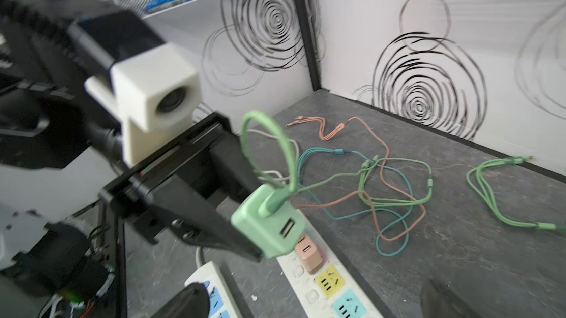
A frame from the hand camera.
- In top-left-origin pixel coordinates, is the y of the strip seen at (334, 298) minus the y of the plug seen at (267, 227) positive or negative?
- Positive.
- Of the seated pink adapter seen at (308, 254) and the plug seen at (267, 227), is the seated pink adapter seen at (308, 254) the one that isn't nearer the camera?
- Yes.
- For which would a laser rangefinder at the camera measure a shorter light flight time: the seated pink adapter seen at (308, 254) or the plug seen at (267, 227)?
- The plug.
